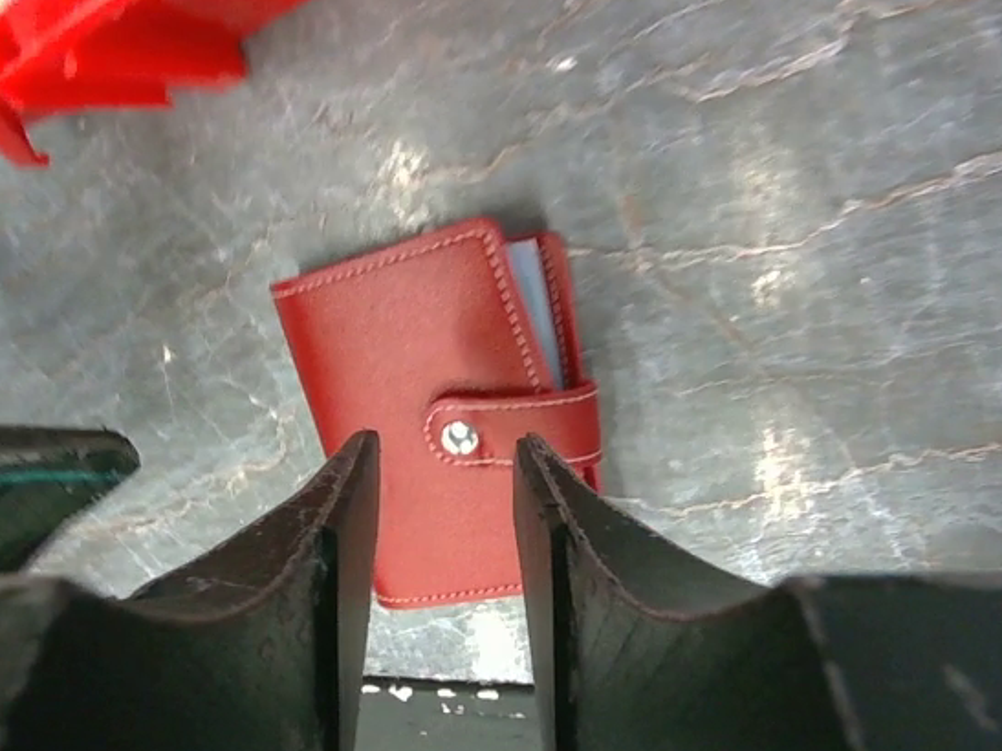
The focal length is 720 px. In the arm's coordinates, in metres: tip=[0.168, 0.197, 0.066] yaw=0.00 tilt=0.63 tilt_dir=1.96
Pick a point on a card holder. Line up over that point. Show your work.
Card holder: at (424, 420)
Where the gripper would land: (483, 394)
Error right in the image: about -0.017 m
Error up in the image: about -0.009 m
Image right, in the arm's axes = (cos(yaw), sin(yaw)) = (cos(0.00), sin(0.00)) = (1.000, 0.000)
Image up, in the arm's axes = (-sin(yaw), cos(yaw)) = (0.000, 1.000)
Move = error right * image right + error up * image up = -0.017 * (1.000, 0.000) + (-0.009) * (0.000, 1.000) = (-0.017, -0.009) m
Target = tip + move = (0.168, 0.197) + (-0.017, -0.009) = (0.151, 0.188) m
Length of the move = sqrt((-0.017)^2 + (-0.009)^2) = 0.019 m
Lined up to begin with (within 0.02 m)? 0.019 < 0.02, so yes
